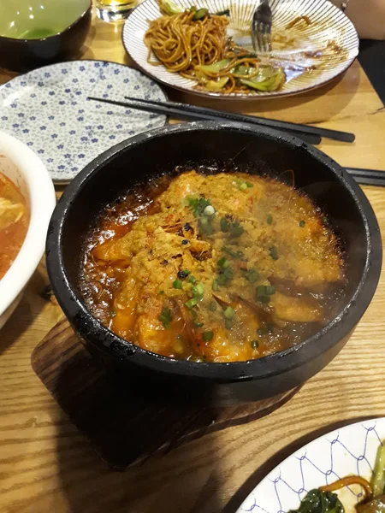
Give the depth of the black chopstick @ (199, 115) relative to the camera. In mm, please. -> 524
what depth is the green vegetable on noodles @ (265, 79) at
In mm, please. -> 598
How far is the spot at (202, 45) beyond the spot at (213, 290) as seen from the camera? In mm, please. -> 286
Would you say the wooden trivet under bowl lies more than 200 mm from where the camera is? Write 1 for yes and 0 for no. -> 1
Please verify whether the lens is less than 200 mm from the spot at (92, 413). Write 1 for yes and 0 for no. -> 0
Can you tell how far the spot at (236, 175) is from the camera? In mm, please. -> 413
